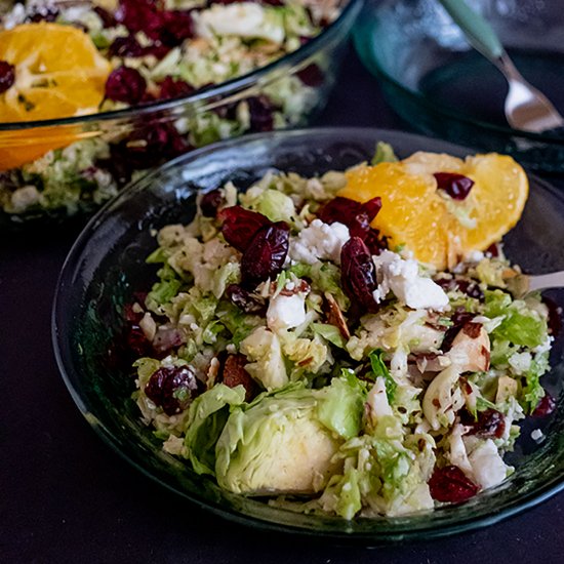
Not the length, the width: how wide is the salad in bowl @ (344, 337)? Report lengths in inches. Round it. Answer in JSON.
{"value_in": 5}
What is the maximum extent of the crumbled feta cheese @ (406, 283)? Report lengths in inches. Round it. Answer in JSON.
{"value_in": 1}
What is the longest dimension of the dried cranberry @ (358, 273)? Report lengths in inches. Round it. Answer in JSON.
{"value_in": 1}
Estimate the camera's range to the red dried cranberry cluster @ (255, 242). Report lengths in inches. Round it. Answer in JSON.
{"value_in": 16}
